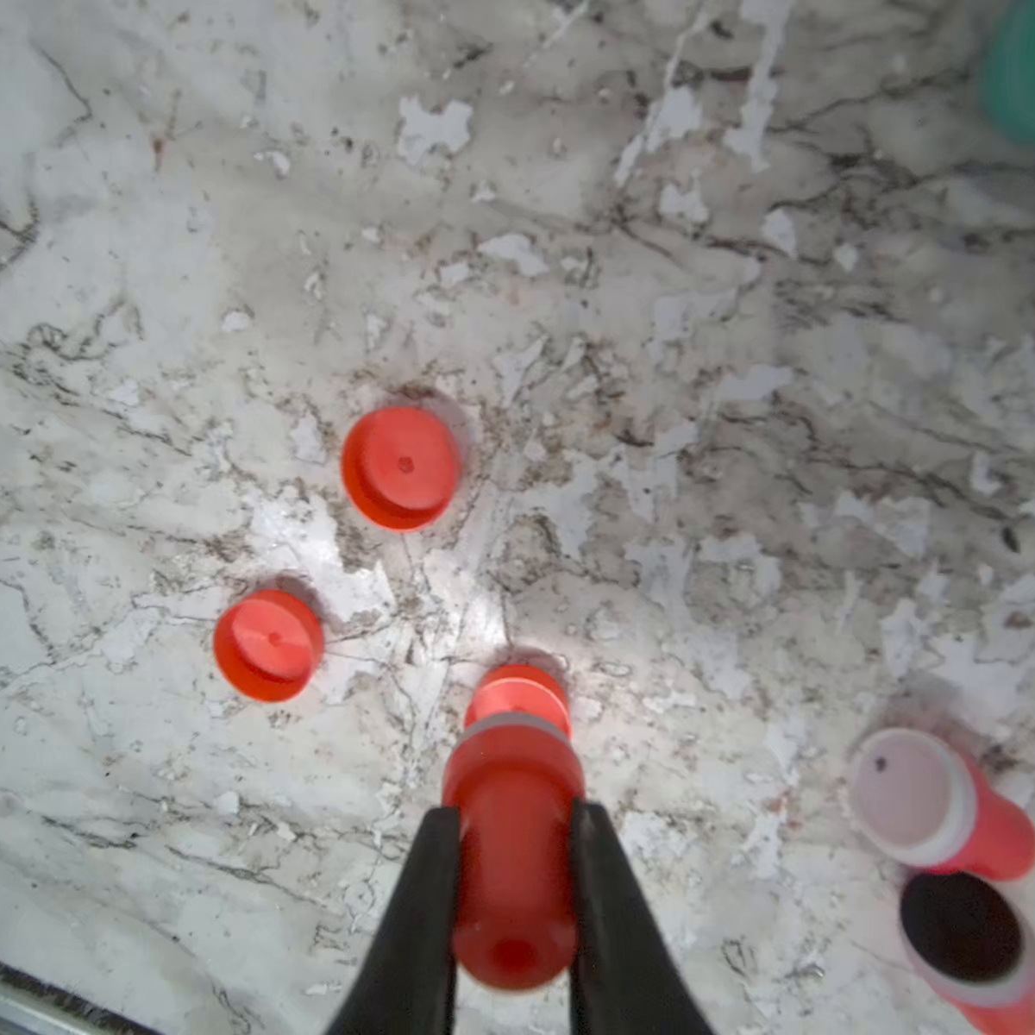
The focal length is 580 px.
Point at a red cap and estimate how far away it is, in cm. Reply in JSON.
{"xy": [400, 461], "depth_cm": 13.5}
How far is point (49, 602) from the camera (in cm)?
15.8
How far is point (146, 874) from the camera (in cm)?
17.9
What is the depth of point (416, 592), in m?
0.145
